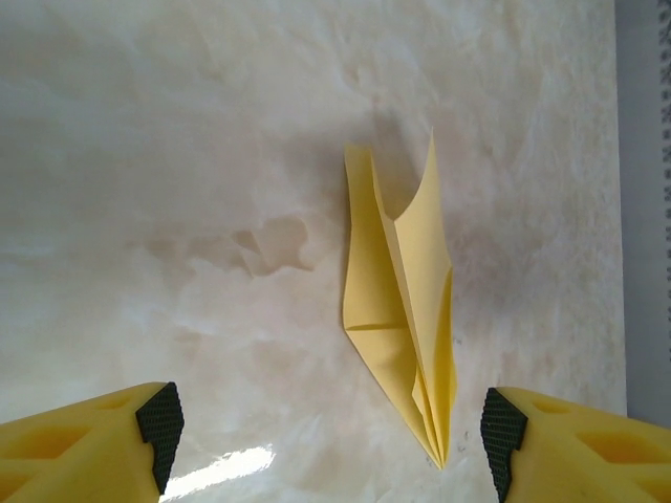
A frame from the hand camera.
Question: how far is the hand from the paper at (396, 316) at the finger tips
Answer: ~152 millimetres

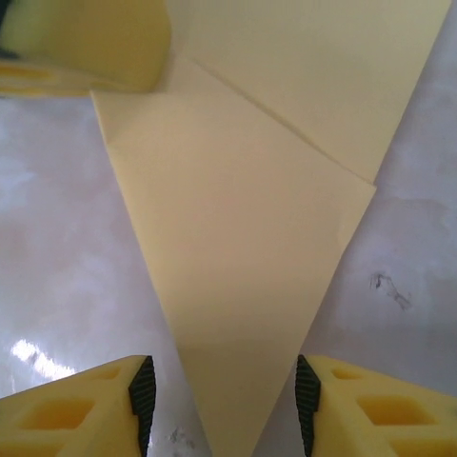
Question: how far is the hand from the paper at (246, 218) at the finger tips
Answer: ~48 millimetres

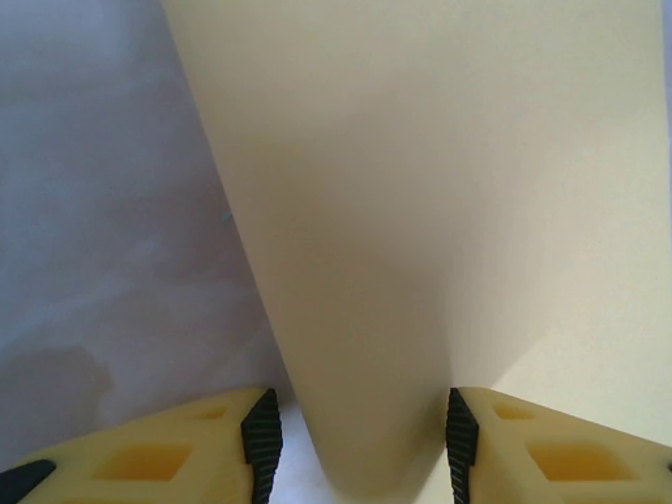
Question: how far is the hand from the yellow paper sheet at (427, 84) at the finger tips
Answer: ~59 millimetres

